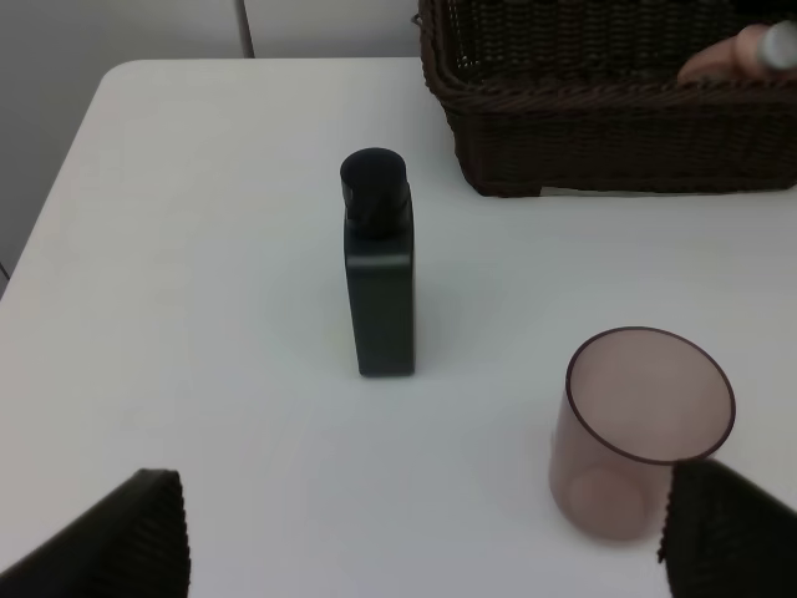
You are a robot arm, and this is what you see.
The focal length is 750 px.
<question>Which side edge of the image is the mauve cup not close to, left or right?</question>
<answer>left</answer>
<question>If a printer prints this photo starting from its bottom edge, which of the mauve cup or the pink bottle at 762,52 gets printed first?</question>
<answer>the mauve cup</answer>
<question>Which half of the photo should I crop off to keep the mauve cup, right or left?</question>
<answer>left</answer>
